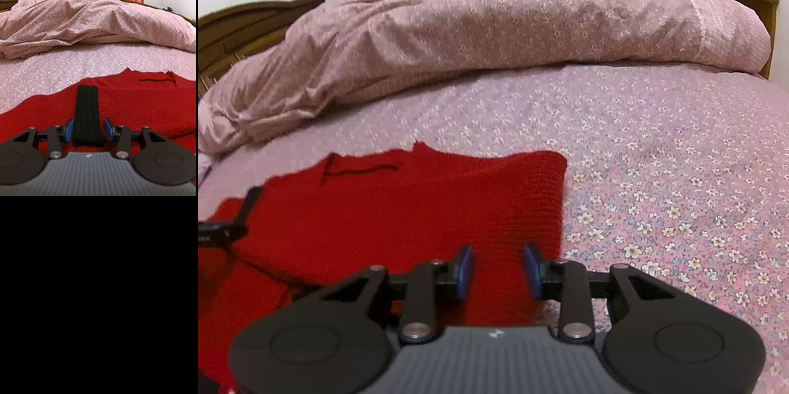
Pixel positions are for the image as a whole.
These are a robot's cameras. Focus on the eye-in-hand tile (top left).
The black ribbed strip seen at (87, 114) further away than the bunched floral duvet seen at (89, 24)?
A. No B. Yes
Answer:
A. No
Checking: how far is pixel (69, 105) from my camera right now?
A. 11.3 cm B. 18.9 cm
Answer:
B. 18.9 cm
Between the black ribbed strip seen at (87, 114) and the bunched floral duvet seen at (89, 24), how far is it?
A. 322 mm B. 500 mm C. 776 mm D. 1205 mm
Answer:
A. 322 mm
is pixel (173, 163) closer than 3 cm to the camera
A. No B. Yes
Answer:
A. No
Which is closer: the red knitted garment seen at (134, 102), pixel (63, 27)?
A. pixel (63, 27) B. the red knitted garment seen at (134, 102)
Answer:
B. the red knitted garment seen at (134, 102)
